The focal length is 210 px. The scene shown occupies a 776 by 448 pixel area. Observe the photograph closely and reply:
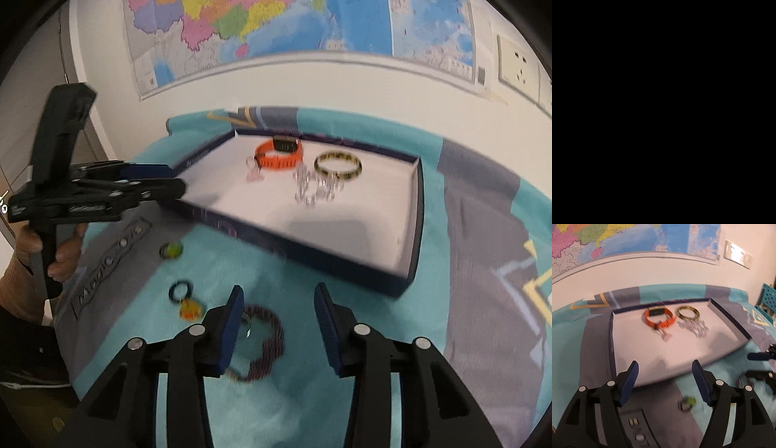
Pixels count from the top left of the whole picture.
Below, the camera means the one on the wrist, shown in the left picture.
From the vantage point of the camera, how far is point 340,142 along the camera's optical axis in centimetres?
25.7

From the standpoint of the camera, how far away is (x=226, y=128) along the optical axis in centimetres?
43.6

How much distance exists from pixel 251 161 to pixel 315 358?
265 mm

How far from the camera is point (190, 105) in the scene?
0.460 metres

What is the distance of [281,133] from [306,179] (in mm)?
106

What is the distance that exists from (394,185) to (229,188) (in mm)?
204

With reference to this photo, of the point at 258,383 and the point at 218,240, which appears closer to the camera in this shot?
the point at 258,383

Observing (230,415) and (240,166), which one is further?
(240,166)

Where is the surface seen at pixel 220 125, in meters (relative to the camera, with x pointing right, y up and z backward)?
(-0.134, 0.265, -0.436)

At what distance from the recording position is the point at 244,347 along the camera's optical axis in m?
0.130

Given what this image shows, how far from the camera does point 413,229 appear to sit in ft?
0.524

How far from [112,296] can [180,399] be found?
193 millimetres

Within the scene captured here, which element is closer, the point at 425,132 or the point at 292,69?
the point at 425,132

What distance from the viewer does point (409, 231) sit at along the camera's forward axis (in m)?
0.168

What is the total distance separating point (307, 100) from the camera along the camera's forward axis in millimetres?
322

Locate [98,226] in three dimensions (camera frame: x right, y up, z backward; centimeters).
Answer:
(-29.6, 1.9, -25.6)

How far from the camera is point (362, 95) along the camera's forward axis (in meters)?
0.264

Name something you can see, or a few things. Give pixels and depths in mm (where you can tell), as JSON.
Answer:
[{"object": "clear bead bracelet", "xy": [315, 188]}, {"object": "tray", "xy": [412, 221]}, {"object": "dark beaded bracelet", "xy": [265, 338]}, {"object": "orange watch", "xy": [280, 154]}, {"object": "small pink charm", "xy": [254, 170], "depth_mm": 273}, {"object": "teal cloth", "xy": [311, 371], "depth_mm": 114}]
